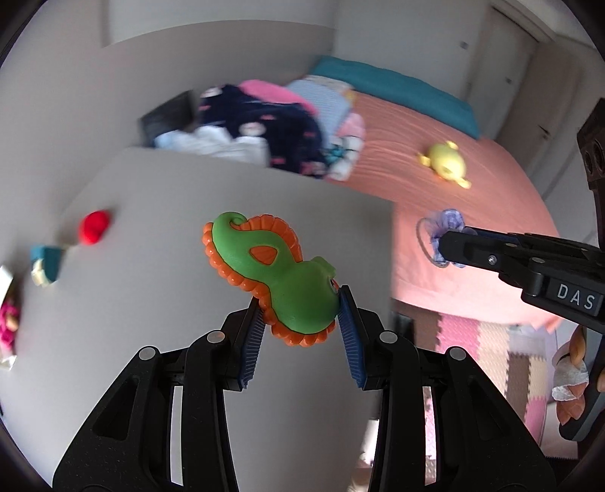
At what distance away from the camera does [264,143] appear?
1.436 ft

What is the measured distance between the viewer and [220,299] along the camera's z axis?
195mm

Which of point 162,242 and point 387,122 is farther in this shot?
point 387,122

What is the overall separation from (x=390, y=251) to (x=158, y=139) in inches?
19.50

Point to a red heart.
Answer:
(94, 224)

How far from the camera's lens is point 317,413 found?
14.6 centimetres

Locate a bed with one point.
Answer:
(453, 181)

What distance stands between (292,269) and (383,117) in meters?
1.384

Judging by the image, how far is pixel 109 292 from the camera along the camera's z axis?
177 millimetres

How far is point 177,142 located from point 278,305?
47.4 centimetres

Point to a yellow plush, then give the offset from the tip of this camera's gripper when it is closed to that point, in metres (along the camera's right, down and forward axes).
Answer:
(446,164), offset (0.598, -0.358, 0.680)

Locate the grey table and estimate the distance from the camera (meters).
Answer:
[170,226], 0.234 meters

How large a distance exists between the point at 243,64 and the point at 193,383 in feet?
2.804

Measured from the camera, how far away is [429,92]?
132.3 centimetres

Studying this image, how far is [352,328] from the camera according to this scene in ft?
0.280

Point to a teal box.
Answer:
(47, 265)

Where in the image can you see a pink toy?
(7, 320)

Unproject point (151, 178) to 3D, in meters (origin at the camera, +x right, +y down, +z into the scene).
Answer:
(-0.223, -0.092, 0.280)

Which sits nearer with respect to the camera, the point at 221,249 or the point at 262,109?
the point at 221,249

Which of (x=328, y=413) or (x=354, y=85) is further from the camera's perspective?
(x=354, y=85)

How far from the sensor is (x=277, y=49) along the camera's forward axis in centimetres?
77.3

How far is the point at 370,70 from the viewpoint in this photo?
1.352m

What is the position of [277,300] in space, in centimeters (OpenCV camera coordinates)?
(-1.1, 2.5, 9.6)
